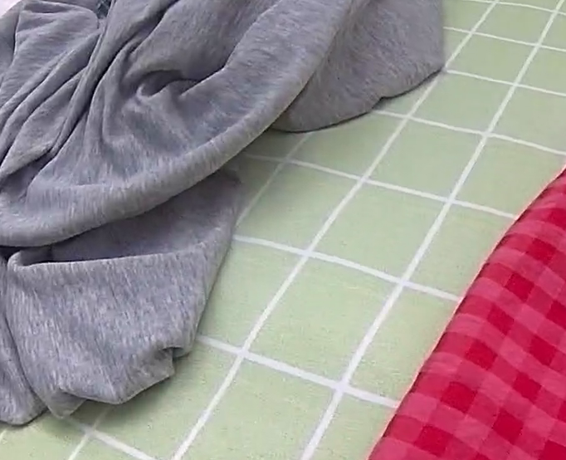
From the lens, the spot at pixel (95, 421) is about 202 millimeters away.
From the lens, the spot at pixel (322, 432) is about 179 millimeters away.
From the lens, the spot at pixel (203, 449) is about 184 millimeters away.
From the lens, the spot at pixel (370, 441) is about 173 millimeters away.
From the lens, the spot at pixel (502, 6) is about 354 millimeters away.
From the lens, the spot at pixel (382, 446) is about 148 millimeters away.
